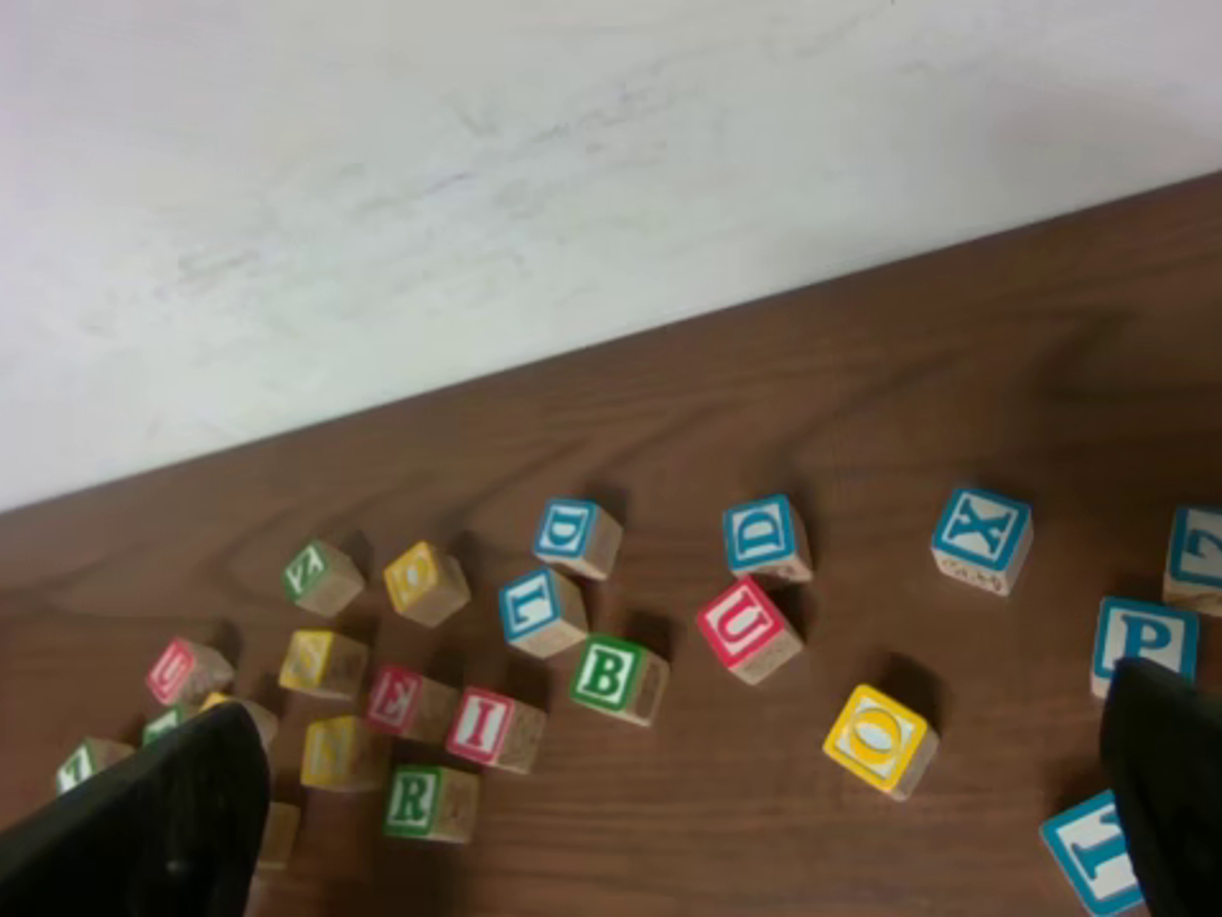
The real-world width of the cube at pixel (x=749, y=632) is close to 31 mm.
